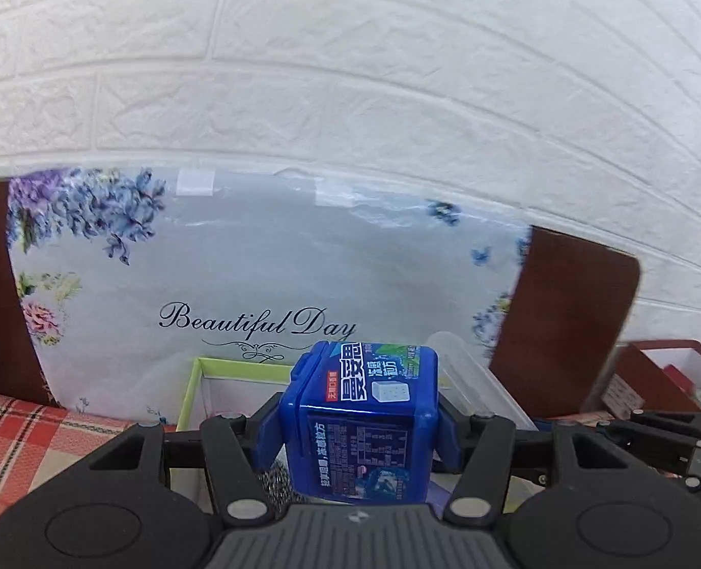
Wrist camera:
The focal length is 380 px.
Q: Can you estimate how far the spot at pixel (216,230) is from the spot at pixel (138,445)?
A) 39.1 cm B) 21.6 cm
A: B)
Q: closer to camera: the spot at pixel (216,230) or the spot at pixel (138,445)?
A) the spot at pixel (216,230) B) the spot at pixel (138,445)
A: B)
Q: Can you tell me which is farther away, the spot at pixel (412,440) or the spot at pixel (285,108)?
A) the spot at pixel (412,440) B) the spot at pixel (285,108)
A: B)
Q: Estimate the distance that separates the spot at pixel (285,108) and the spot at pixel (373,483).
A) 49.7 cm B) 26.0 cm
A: B)
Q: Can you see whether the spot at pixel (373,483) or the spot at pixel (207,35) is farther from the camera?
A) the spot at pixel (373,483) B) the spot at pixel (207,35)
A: B)
